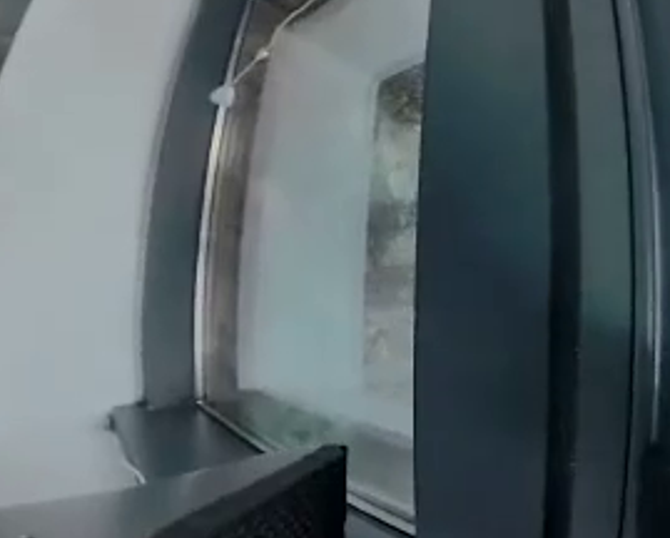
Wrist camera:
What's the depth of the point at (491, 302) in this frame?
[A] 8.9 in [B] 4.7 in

B

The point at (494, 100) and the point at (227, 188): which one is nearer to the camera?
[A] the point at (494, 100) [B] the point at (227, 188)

A

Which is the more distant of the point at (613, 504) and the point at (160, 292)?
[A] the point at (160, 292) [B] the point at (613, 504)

A

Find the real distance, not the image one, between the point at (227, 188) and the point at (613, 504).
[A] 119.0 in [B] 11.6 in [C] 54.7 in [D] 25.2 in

D

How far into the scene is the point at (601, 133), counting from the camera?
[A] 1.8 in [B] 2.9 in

B

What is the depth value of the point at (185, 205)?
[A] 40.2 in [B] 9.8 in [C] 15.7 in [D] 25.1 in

D

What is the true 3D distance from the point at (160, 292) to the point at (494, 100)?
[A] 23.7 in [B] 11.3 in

A

